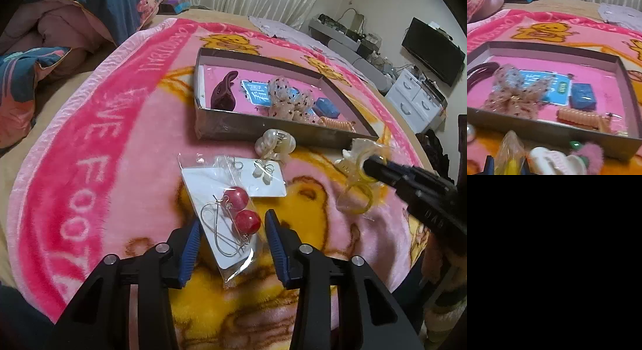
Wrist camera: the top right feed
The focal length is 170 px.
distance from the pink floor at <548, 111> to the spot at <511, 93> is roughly 5.8 cm
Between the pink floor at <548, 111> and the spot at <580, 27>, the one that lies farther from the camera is the spot at <580, 27>.
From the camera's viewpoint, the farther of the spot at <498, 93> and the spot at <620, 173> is the spot at <498, 93>.
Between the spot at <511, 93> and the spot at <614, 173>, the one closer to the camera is the spot at <614, 173>.
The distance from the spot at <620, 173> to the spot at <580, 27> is 55.4 cm.
